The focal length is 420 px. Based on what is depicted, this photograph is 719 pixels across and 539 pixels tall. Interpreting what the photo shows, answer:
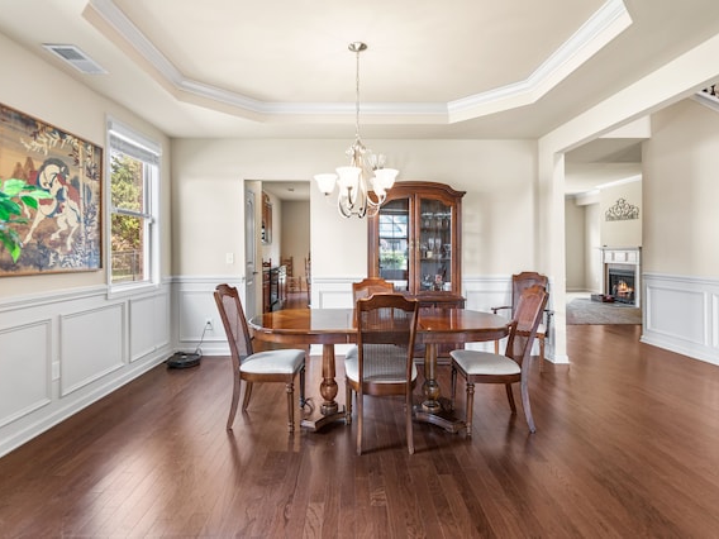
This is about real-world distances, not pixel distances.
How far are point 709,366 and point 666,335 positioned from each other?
84 cm

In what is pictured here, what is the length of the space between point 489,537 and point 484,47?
10.1 feet

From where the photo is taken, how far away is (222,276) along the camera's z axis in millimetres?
4883

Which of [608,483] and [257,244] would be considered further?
[257,244]

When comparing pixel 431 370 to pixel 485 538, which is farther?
pixel 431 370

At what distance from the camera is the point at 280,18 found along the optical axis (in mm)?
2687

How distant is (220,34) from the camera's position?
288 cm

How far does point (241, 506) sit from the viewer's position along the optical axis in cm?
200

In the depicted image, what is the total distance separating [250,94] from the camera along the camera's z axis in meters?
3.97

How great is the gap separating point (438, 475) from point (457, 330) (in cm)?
83

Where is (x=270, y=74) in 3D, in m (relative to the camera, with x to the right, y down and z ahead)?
(-0.75, -1.63, 3.51)

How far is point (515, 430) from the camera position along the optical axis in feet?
9.36

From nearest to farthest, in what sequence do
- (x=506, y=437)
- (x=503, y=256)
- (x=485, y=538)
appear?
1. (x=485, y=538)
2. (x=506, y=437)
3. (x=503, y=256)

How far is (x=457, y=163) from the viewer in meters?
4.93

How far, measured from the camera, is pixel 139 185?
4.35m

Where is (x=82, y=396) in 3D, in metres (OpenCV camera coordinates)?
(-2.15, 0.99, 3.25)

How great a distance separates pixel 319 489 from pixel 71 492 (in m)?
1.25

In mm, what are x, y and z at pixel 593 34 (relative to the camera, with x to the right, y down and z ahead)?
(1556, -1566, 2824)

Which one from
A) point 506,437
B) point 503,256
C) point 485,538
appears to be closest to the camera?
point 485,538

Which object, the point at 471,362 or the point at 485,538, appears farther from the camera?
the point at 471,362

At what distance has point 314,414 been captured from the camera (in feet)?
10.1

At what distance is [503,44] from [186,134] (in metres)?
3.37

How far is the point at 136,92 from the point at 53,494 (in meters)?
2.93
